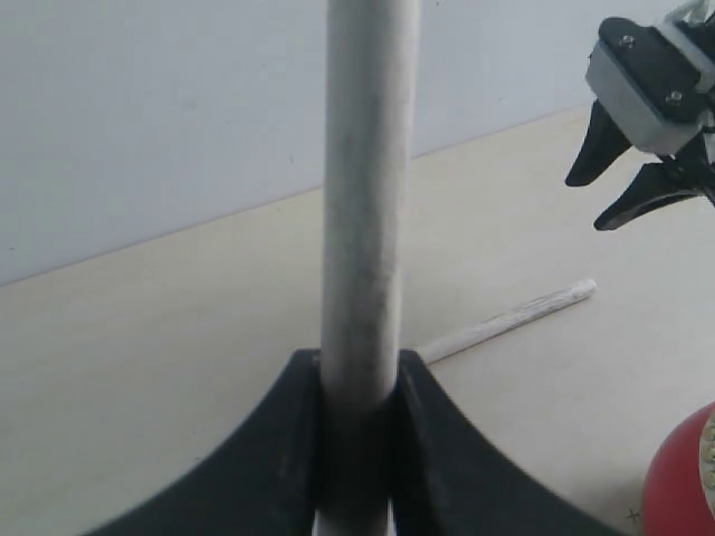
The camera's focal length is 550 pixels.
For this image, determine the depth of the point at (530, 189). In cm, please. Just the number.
57.2
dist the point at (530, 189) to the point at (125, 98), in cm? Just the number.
39.1
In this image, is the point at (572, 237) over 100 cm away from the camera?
no
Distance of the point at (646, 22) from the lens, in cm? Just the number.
63.7
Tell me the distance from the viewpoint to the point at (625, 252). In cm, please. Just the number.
50.3
